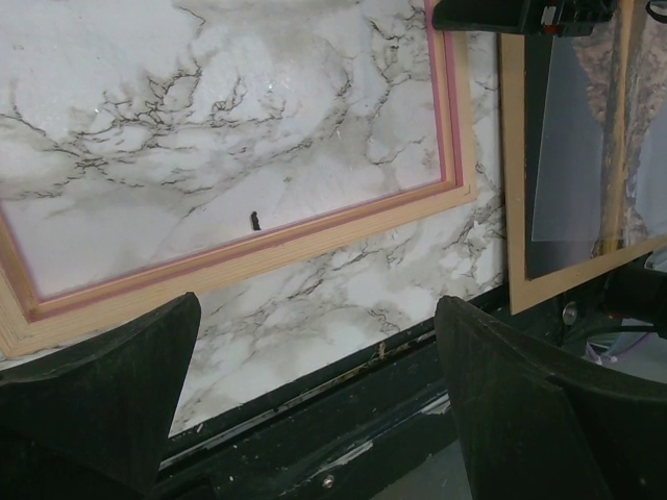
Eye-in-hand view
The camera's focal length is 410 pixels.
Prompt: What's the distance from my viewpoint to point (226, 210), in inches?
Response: It's roughly 10.4 inches from the lens.

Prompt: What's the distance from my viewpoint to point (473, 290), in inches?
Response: It's roughly 15.6 inches from the lens.

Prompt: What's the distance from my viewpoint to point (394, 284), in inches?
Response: It's roughly 13.6 inches from the lens.

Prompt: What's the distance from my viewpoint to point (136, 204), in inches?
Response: It's roughly 9.3 inches from the lens.

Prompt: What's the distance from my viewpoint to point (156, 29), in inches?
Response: It's roughly 8.8 inches from the lens.

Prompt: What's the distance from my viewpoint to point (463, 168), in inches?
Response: It's roughly 13.2 inches from the lens.

